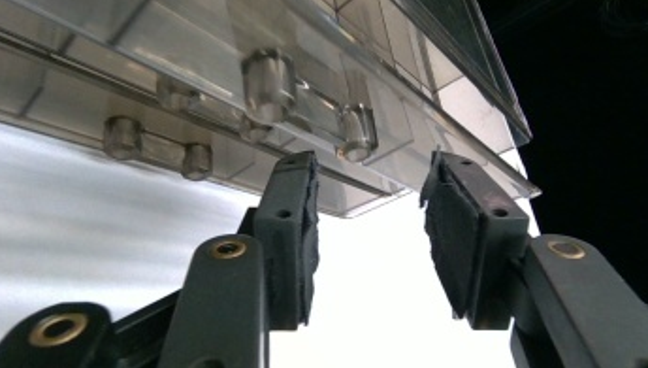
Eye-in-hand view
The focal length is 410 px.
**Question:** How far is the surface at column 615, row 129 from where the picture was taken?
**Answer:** 1.029 meters.

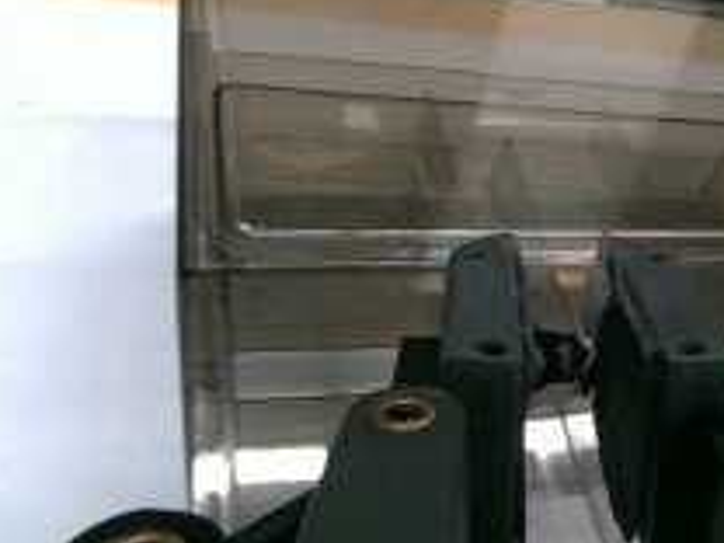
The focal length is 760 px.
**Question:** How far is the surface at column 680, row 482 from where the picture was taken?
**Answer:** 0.078 meters.

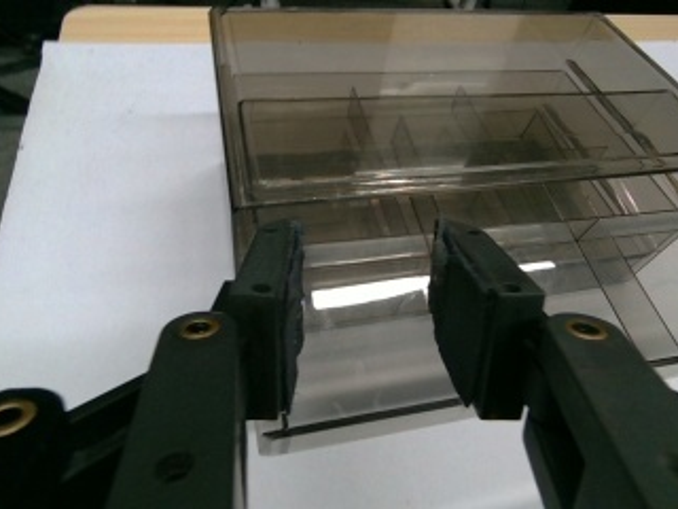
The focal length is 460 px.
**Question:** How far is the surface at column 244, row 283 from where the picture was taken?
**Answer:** 0.083 meters.

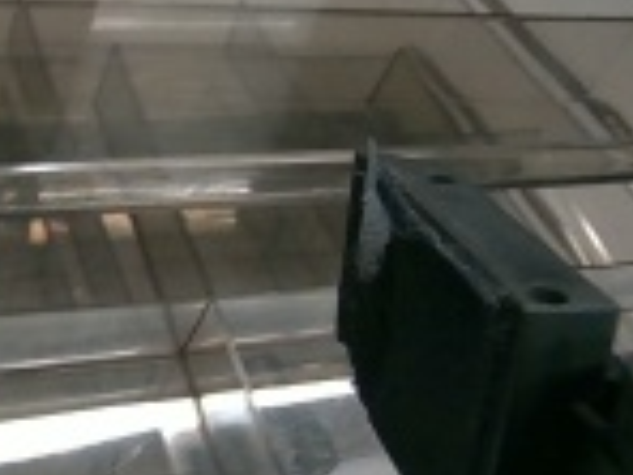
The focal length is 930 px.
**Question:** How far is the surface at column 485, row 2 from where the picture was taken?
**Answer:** 0.310 meters.

